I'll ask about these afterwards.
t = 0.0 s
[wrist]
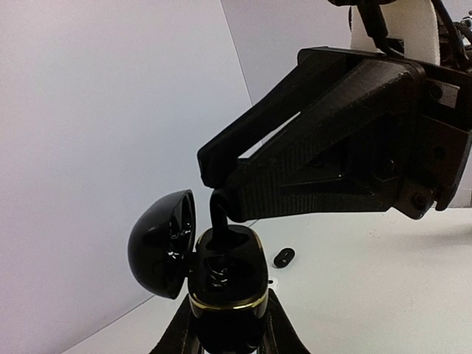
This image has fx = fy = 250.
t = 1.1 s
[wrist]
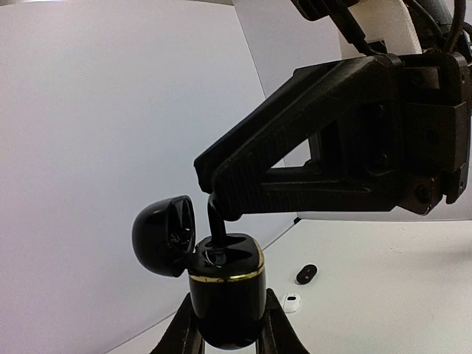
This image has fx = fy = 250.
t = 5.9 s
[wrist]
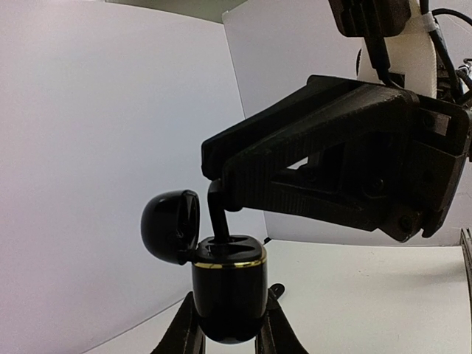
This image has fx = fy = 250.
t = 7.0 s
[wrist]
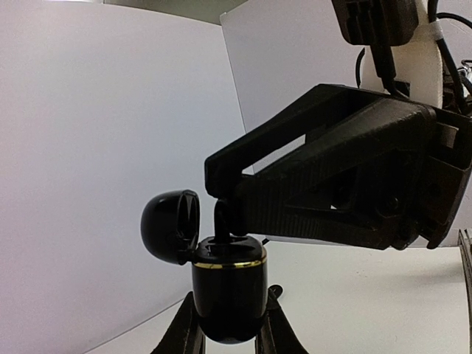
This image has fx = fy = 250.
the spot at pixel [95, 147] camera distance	55 centimeters.
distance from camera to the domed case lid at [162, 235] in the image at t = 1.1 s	7 centimeters.
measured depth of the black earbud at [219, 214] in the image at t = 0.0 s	9 centimeters.
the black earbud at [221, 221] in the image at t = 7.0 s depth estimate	9 centimeters.
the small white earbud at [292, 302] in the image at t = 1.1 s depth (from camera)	48 centimeters.
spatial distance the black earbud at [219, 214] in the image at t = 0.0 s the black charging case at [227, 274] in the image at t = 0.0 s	2 centimeters.
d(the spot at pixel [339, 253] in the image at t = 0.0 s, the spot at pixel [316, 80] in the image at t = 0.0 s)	57 centimeters.
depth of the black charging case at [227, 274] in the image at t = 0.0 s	7 centimeters.
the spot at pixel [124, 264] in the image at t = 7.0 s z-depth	57 centimeters.
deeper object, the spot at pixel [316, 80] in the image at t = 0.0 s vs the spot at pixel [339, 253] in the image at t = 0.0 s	The spot at pixel [339, 253] in the image at t = 0.0 s.
